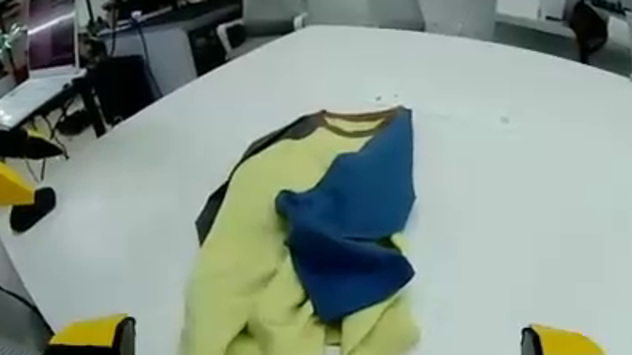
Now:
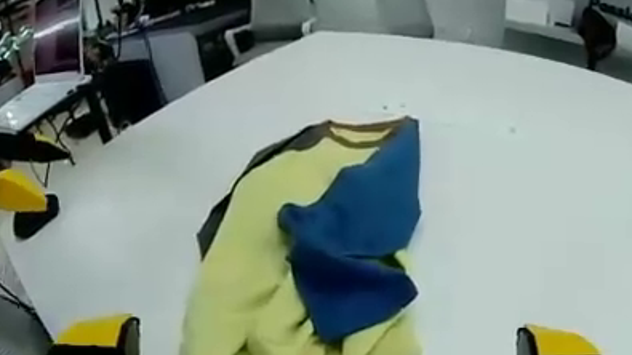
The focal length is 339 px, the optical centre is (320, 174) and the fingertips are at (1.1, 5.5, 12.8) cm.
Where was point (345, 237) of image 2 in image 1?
[342, 220]
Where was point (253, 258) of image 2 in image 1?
[251, 243]
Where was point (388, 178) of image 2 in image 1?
[382, 165]
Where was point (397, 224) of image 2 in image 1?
[392, 209]
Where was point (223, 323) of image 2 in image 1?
[223, 307]
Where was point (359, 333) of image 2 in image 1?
[358, 313]
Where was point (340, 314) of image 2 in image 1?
[338, 294]
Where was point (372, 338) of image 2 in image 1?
[371, 318]
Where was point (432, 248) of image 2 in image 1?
[428, 232]
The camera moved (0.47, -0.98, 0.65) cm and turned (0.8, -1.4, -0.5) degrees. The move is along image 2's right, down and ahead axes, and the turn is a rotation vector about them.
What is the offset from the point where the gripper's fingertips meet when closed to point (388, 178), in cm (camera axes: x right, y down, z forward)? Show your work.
Same point in image 1: (382, 165)
Lens distortion: small
Corrected for the turn = (382, 165) rotated by (-0.8, 1.4, 0.5) degrees = (391, 170)
Shift in y = 170 - 178 = -8 px, too small to triangulate
Depth ≈ 38.3 cm
Right of the camera = (x - centre x) × depth / focal length = (388 - 320) × 38.3 / 339 = 7.7 cm
Down from the camera = (y - centre y) × depth / focal length = (178 - 174) × 38.3 / 339 = 0.5 cm
From the fingertips = (right, down, depth) - fingertips = (7.7, 0.5, 38.3) - (1.1, 5.5, 12.8) = (6.6, -5.0, 25.5) cm
Between the fingers? no
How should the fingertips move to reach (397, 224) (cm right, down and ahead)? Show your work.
Same point in image 1: (392, 209)
Lens distortion: too large to triangulate
Depth ≈ 32.4 cm
Right of the camera ≈ 7.6 cm
Down from the camera ≈ 5.0 cm
From the fingertips = (right, down, depth) - fingertips = (7.6, 5.0, 32.4) - (1.1, 5.5, 12.8) = (6.5, -0.5, 19.6) cm
Between the fingers? no
